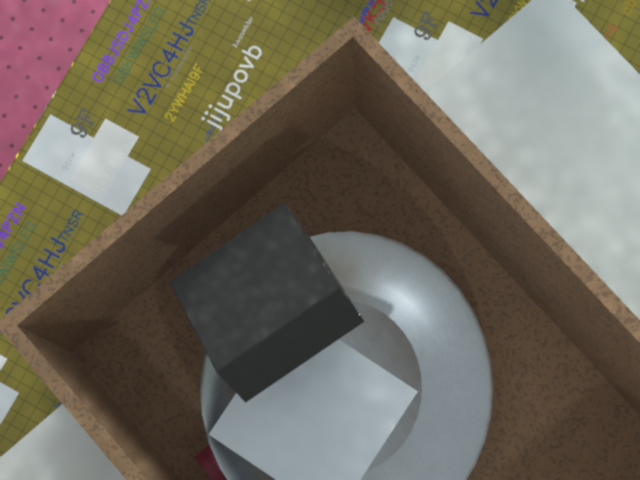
> What's the distance from my viewpoint to the spot at pixel (427, 122)?
89.8 centimeters
> Find the distance between the spot at pixel (163, 247) and the tile at (318, 418).
16.8 centimeters
> How much distance separates the camera from the tile at (318, 418)?
91.7 centimeters
> The spot at pixel (572, 5) is it farther from camera than the box at (264, 303)?
yep
> Could you estimate how far the spot at pixel (163, 247) is from the camera?
97.9 centimeters
> From the camera's point of view, which is nearer: the spot at pixel (349, 433) or the spot at pixel (295, 166)?
the spot at pixel (349, 433)
> What's the depth of the spot at pixel (157, 404) in this frame?
102.5 centimeters
> Depth estimate for the spot at pixel (164, 271), please.
103.8 centimeters
